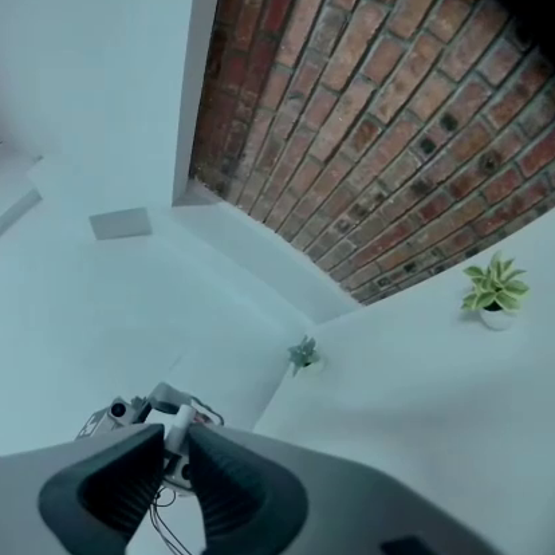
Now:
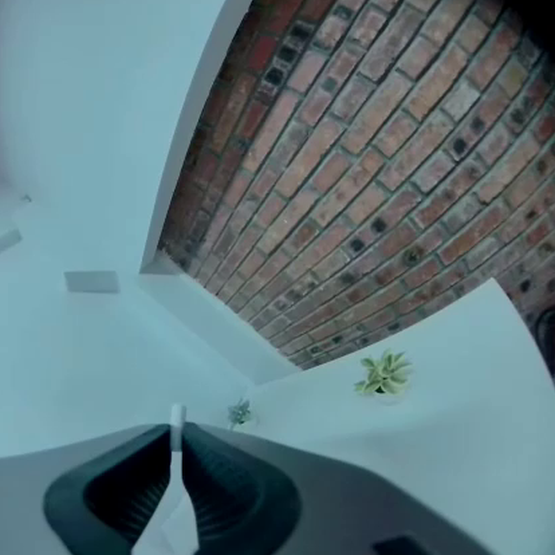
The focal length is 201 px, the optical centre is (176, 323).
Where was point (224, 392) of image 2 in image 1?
[279, 334]
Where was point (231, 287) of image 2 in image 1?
[281, 209]
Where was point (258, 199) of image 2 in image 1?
[302, 96]
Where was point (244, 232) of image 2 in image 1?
[292, 138]
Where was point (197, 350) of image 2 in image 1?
[247, 287]
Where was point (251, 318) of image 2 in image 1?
[307, 246]
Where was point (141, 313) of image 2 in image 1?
[179, 252]
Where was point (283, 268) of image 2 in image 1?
[344, 178]
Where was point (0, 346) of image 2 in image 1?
[34, 307]
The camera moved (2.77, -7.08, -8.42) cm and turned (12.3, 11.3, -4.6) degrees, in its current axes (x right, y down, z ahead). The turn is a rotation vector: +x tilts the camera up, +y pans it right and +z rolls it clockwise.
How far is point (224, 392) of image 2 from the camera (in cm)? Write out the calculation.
Match in image 1: (279, 334)
Lens distortion: too large to triangulate
Depth: about 84.2 cm
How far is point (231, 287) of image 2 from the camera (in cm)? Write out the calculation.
Match in image 1: (281, 209)
Lens distortion: too large to triangulate
Depth: about 76.9 cm
